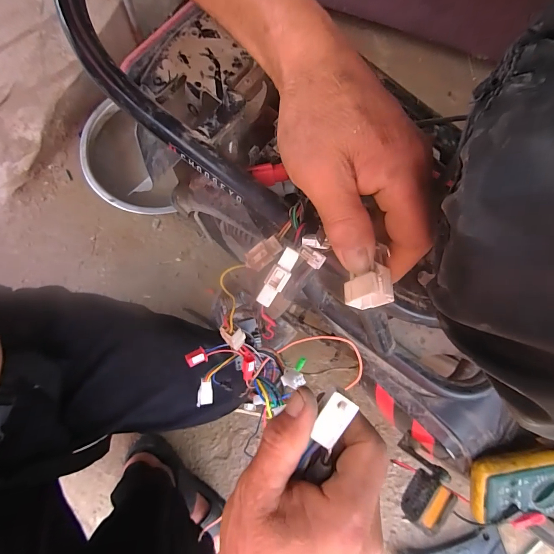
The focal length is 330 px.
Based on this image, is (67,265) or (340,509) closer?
(340,509)

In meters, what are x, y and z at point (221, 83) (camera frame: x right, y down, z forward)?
(-0.044, -0.151, 0.255)

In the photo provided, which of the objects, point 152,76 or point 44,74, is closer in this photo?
point 152,76

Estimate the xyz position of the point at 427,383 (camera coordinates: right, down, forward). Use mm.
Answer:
(147, 104, 319)

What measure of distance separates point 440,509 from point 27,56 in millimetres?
1380

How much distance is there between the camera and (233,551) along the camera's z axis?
172mm

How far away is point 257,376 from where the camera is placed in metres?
0.393

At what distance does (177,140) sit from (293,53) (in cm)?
11.4

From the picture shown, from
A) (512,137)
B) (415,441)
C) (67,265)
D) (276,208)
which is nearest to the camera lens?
(512,137)

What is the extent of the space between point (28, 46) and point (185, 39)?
3.394 feet

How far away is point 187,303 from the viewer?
0.807m

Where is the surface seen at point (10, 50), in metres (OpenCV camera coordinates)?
(-0.760, -0.647, 0.932)

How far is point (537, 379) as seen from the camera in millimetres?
100

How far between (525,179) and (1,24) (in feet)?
4.520

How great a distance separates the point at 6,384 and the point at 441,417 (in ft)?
1.757

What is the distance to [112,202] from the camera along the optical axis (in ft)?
2.523

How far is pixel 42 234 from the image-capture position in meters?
0.867

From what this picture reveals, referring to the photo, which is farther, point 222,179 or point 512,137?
point 222,179

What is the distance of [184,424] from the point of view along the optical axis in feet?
1.799

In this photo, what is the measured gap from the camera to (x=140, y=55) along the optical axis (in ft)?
0.858

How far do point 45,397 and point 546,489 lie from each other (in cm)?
65.8

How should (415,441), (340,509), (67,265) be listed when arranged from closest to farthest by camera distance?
(340,509), (415,441), (67,265)

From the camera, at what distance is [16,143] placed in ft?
2.905
